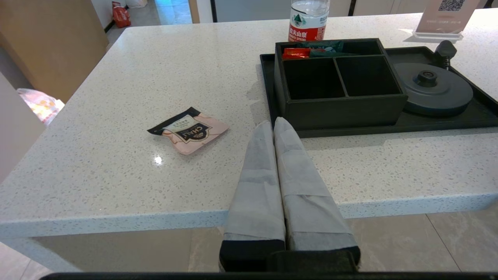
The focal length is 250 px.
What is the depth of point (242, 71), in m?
0.50
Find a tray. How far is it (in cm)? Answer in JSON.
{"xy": [479, 116], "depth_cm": 38.7}
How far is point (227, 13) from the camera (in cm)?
173.5
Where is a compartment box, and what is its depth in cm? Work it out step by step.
Pixel: (341, 91)
Edges: (339, 56), (342, 127)
Apparent size = √((342 - 339)² + (127 - 56)²) = 71 px
Physical size ≈ 9.9 cm
Depth = focal length · physical size / apparent size = 250 · 9.9 / 71 = 34.9 cm
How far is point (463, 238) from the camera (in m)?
1.10
